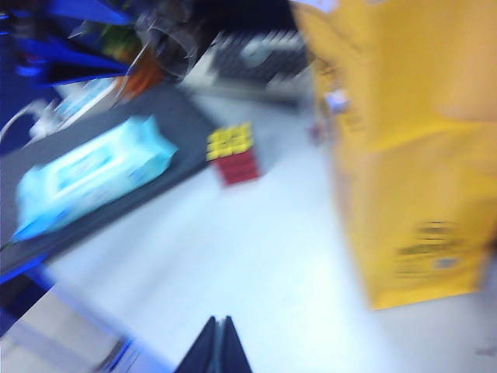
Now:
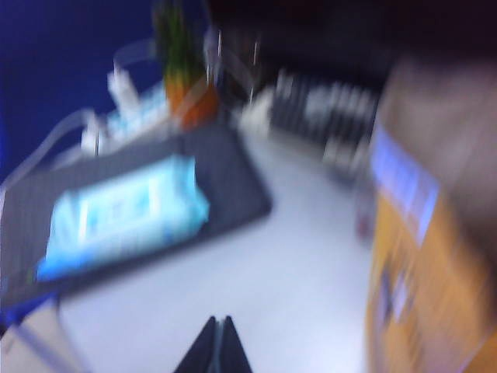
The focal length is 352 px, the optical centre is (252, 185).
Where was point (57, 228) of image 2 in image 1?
[27, 195]
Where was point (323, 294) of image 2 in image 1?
[291, 195]
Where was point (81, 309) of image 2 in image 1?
[68, 265]
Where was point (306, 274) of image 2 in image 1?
[273, 184]
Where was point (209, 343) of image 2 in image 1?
on the gripper
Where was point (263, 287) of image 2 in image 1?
[237, 204]
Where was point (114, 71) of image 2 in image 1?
hidden
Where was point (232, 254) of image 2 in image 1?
[203, 186]
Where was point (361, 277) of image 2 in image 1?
[322, 174]
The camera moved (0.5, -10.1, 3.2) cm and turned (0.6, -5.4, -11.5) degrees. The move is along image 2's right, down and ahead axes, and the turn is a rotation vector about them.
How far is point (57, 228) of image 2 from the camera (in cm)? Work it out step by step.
In image 1: (27, 195)
Lens distortion: small
With the camera's turn undone = (27, 195) rotated by (-0.6, 5.4, 11.5) degrees = (73, 159)
Parallax in y = 159 − 228 = -69 px
Pixels from centre = 159 − 185 = -26 px
Depth = (focal length × move down − pixels from centre × move ahead) ÷ parallax = (352 × (-10.1) − (-26) × 3.2) ÷ (-69) = (-3555.2 − (-83.2)) ÷ (-69) = -3472 ÷ (-69) = 50.3 cm
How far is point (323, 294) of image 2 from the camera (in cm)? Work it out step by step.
In image 1: (291, 195)
Lens distortion: small
With the camera's turn undone = (291, 195) rotated by (-0.6, 5.4, 11.5) degrees = (322, 210)
Parallax in y = 210 − 294 = -84 px
Pixels from centre = 210 − 185 = 25 px
Depth = (focal length × move down − pixels from centre × move ahead) ÷ parallax = (352 × (-10.1) − 25 × 3.2) ÷ (-84) = (-3555.2 − 80) ÷ (-84) = -3635.2 ÷ (-84) = 43.3 cm
